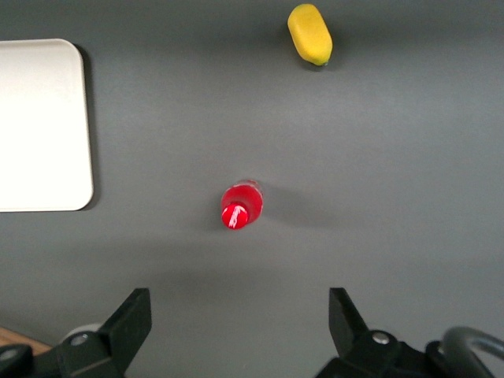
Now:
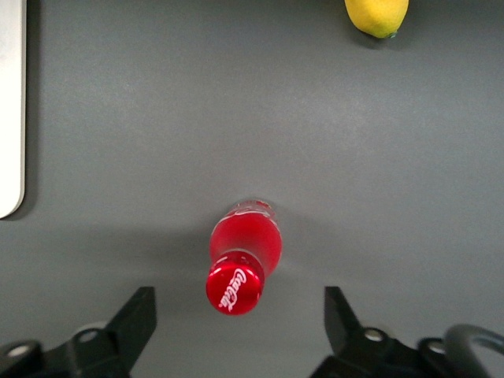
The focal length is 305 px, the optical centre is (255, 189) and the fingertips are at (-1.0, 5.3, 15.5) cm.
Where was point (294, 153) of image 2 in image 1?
[270, 146]
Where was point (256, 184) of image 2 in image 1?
[246, 170]
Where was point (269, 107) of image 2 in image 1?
[251, 117]
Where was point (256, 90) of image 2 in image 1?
[240, 106]
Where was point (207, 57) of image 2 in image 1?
[205, 87]
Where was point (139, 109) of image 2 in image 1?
[164, 126]
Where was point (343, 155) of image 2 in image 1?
[304, 144]
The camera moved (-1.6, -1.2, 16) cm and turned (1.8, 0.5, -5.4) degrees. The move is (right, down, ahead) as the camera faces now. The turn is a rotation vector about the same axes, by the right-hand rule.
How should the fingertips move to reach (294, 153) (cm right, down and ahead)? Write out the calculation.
Match in image 1: (270, 146)
Lens distortion: small
Without the rotation = (270, 146) rotated by (-1.8, -0.5, 5.4) degrees = (271, 157)
Shift in x = 271 - 294 = -23 px
Pixels from centre = 271 - 255 = 16 px
Depth = (focal length × move right - pixels from centre × move ahead) / shift = (305 × (-1.6) - 16 × 16) / (-23) = (-488 - 256) / (-23) = -744 / (-23) = 32.3 cm
Right of the camera = (x - centre x) × depth / focal length = (294 - 255) × 32.3 / 305 = 4.1 cm
Down from the camera = (y - centre y) × depth / focal length = (153 - 189) × 32.3 / 305 = -3.8 cm
Offset = (right, down, depth) - fingertips = (4.1, -3.8, 32.3) - (-1.0, 5.3, 15.5) = (5.1, -9.1, 16.8) cm
If I closed now, would that point be between the fingertips? no
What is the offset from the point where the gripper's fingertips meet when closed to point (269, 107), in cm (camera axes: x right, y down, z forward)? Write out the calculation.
Match in image 1: (251, 117)
Lens distortion: small
Without the rotation = (251, 117) rotated by (-1.8, -0.5, 5.4) degrees = (255, 127)
Shift in y = 127 - 107 = 20 px
Pixels from centre = 127 - 189 = -62 px
Depth = (focal length × move down - pixels from centre × move ahead) / shift = (305 × (-1.2) - (-62) × 16) / 20 = (-366 - (-992)) / 20 = 626 / 20 = 31.3 cm
Right of the camera = (x - centre x) × depth / focal length = (269 - 255) × 31.3 / 305 = 1.4 cm
Down from the camera = (y - centre y) × depth / focal length = (107 - 189) × 31.3 / 305 = -8.4 cm
Offset = (right, down, depth) - fingertips = (1.4, -8.4, 31.3) - (-1.0, 5.3, 15.5) = (2.4, -13.7, 15.8) cm
If I closed now, would that point be between the fingertips? no
